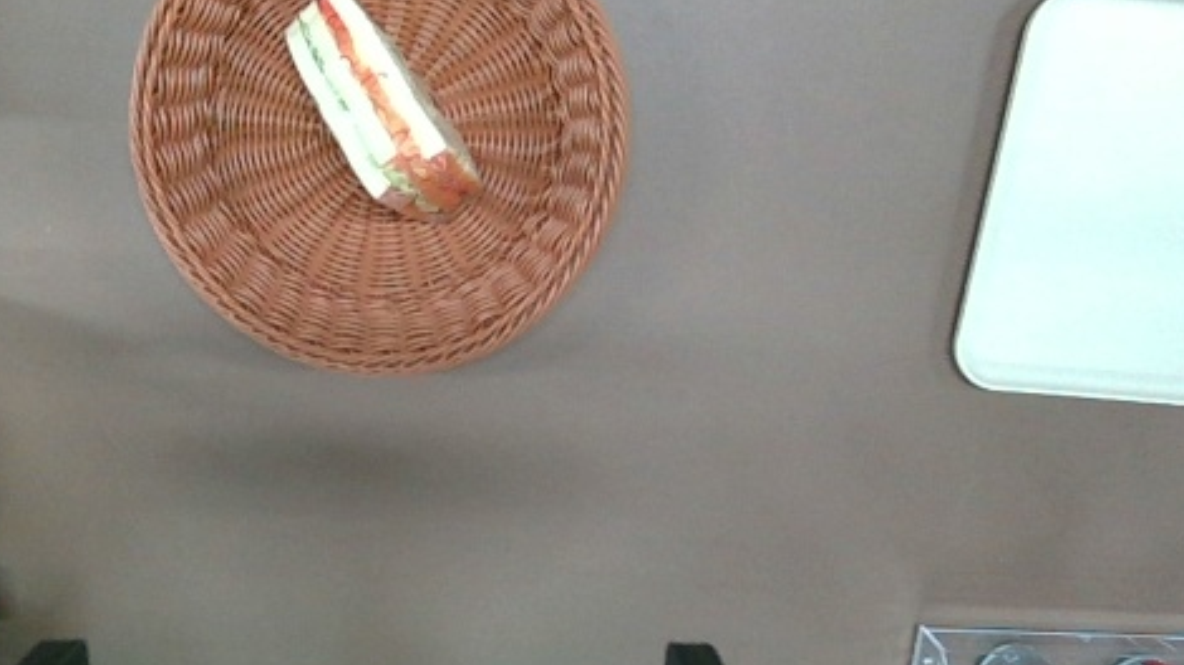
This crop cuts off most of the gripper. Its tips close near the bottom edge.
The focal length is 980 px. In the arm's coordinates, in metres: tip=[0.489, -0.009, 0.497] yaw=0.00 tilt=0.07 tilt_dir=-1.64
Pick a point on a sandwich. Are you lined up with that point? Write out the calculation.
Sandwich: pixel (379, 107)
Spot straight below the gripper: (438, 252)
Offset right in the image: about -0.028 m
Offset up in the image: about 0.092 m
Image right, in the arm's axes = (cos(yaw), sin(yaw)) = (cos(0.00), sin(0.00)) = (1.000, 0.000)
Image up, in the arm's axes = (-sin(yaw), cos(yaw)) = (0.000, 1.000)
Move = offset right * image right + offset up * image up = -0.028 * (1.000, 0.000) + 0.092 * (0.000, 1.000) = (-0.028, 0.092) m
Goal = tip + move = (0.489, -0.009) + (-0.028, 0.092) = (0.461, 0.083) m
Length of the move = sqrt((-0.028)^2 + 0.092^2) = 0.096 m
Lined up (within 0.02 m)? 0.096 >= 0.02, so no
